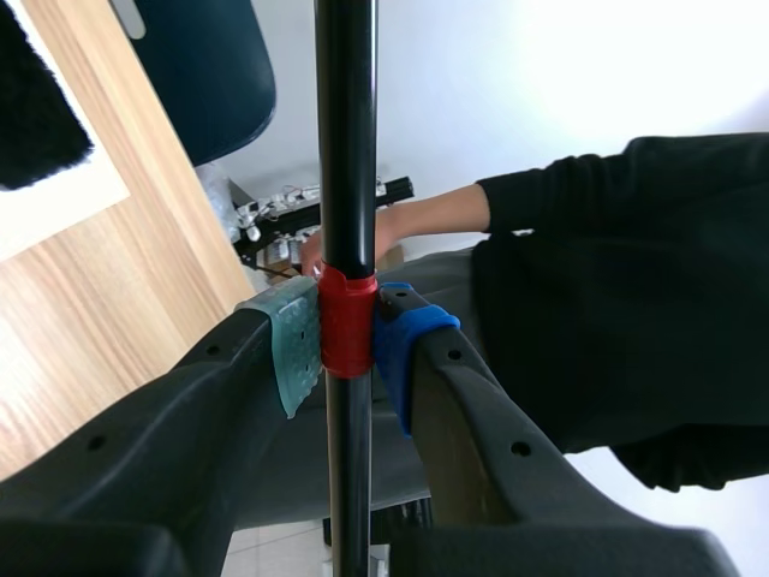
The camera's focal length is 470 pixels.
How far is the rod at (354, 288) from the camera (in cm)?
11.5
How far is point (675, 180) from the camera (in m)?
0.57
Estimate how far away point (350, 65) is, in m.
0.10
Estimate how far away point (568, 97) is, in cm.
167.3
